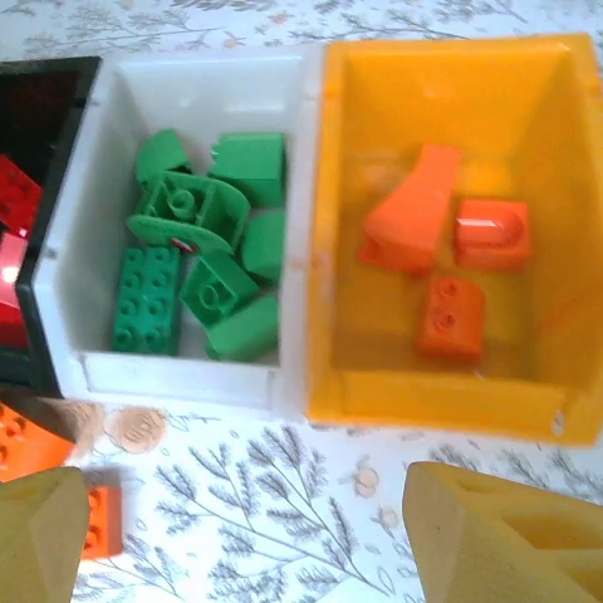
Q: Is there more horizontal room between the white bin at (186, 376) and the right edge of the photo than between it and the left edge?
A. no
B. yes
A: B. yes
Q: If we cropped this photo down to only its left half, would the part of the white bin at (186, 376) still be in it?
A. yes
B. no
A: A. yes
